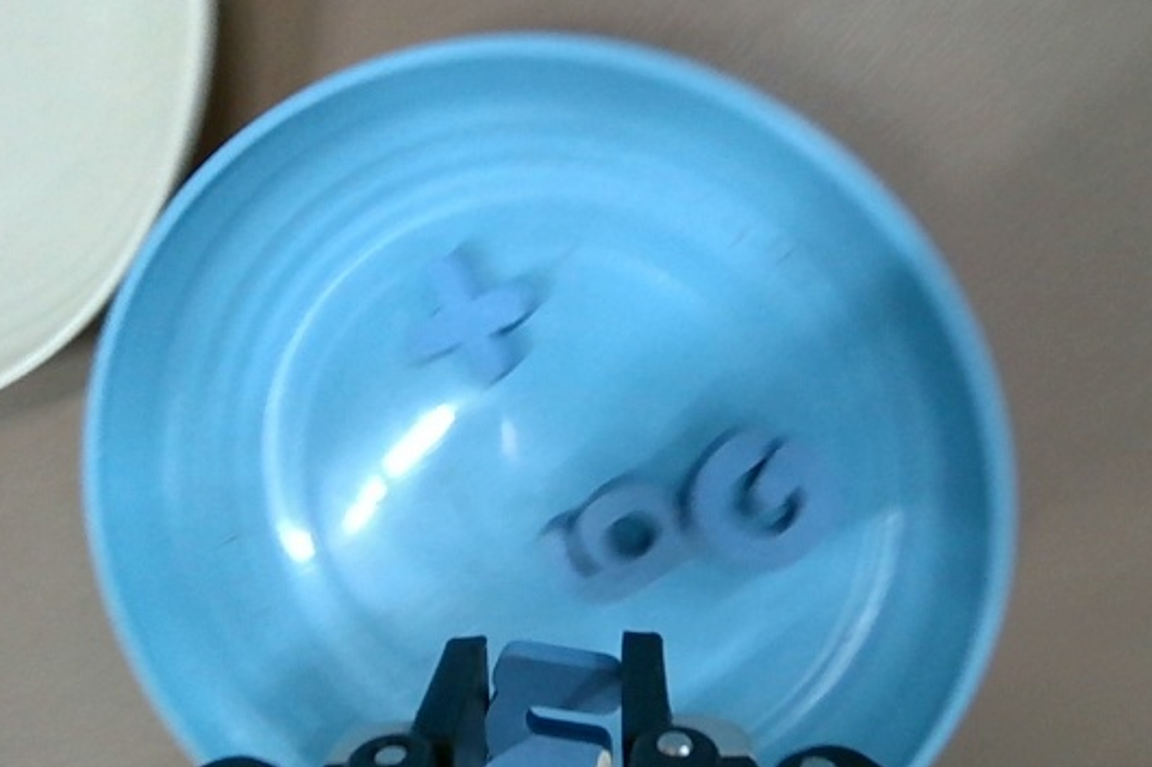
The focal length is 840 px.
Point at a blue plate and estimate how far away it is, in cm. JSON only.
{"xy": [344, 285], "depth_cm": 19.5}
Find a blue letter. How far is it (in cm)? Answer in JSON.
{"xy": [555, 750], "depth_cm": 14.9}
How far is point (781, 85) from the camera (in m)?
0.181
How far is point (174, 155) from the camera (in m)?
0.174
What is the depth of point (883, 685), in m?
0.182
